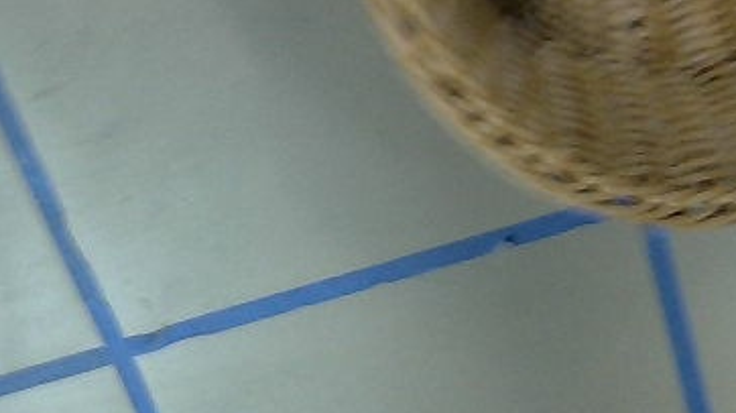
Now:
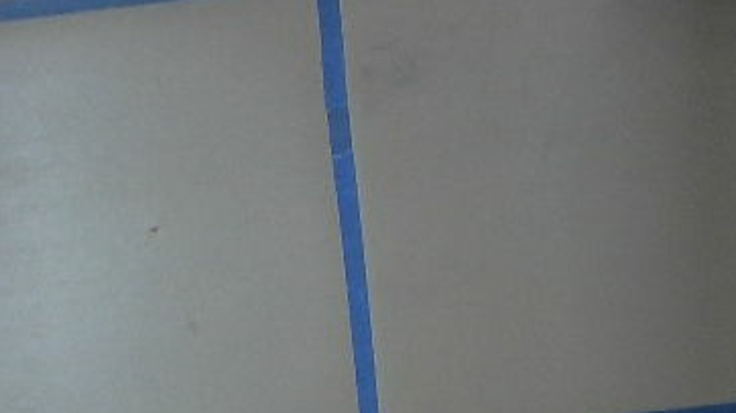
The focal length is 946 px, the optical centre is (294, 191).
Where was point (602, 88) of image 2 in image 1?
[422, 408]
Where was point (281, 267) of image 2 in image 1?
out of view
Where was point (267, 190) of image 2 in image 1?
out of view
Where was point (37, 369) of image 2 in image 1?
out of view
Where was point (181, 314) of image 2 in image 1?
out of view
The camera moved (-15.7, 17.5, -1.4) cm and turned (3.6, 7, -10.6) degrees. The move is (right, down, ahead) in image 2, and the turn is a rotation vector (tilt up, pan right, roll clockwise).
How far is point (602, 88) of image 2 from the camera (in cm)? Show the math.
Same point in image 1: (422, 408)
Lens distortion: small
Without the rotation = (422, 408) rotated by (-3.6, -7, 10.6) degrees = (260, 479)
Parallax in y = 479 - 88 = 391 px
Pixels from centre = 479 - 191 = 288 px
Depth = (focal length · move down - pixels from centre · move ahead) / parallax = (946 · 17.5 - 288 · (-1.4)) / 391 = (16555 - (-403.2)) / 391 = 16958.2 / 391 = 43.4 cm
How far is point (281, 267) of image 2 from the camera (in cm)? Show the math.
Same point in image 1: out of view, so can't triangulate
Estimated depth ≈ 45.5 cm
